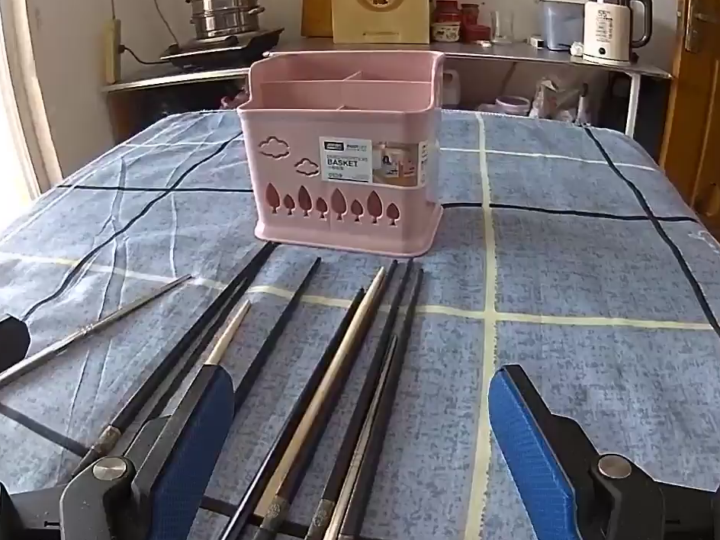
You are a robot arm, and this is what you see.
Toward the kettle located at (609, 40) in the image: is the pink plastic compartmented basket located at (337, 126) moved up or down? Answer: up
Horizontal centring check: should the kettle move left or right, with the camera held still? Answer: left
With respect to the pink plastic compartmented basket located at (337, 126), where is the kettle in depth from the camera: closer or farther? Answer: farther
For the kettle to end up at the pink plastic compartmented basket located at (337, 126), does it shift right or left? Answer: left
